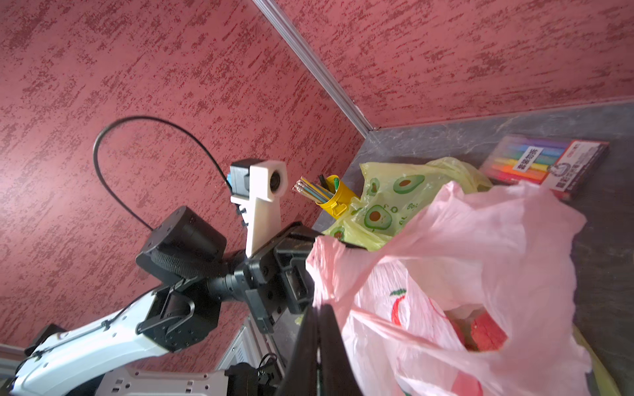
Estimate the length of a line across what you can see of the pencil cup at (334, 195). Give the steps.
Actual size ≈ 8.5 cm
Opposite edges: (322, 208), (345, 185)
Size in pixels = sqrt((345 - 322)^2 + (208 - 185)^2) = 33 px
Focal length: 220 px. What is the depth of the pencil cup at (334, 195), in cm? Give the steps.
Depth = focal length * actual size / size in pixels = 220 * 8.5 / 33 = 56.7 cm
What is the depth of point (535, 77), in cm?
41.1
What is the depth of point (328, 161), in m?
0.831
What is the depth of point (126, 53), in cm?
52.1
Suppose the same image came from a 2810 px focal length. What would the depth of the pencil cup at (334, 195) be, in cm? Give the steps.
Depth = focal length * actual size / size in pixels = 2810 * 8.5 / 33 = 723.8 cm
